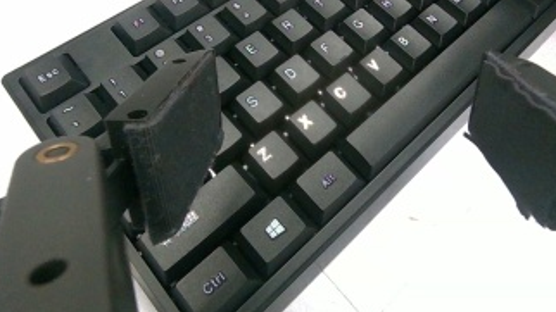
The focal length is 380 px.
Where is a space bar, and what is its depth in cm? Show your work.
Location: (385, 131)
Endpoints: (425, 68), (453, 99)
Apparent size = sqrt((453 - 425)^2 + (99 - 68)^2) = 42 px
Actual size: about 1.7 cm
Depth = focal length * actual size / apparent size = 380 * 1.7 / 42 = 15.4 cm
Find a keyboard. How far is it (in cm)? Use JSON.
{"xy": [349, 14], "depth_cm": 16.6}
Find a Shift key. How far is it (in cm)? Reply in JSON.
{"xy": [225, 204], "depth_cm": 12.3}
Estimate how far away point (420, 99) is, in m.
0.148
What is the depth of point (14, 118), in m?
0.150
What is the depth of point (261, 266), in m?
0.118
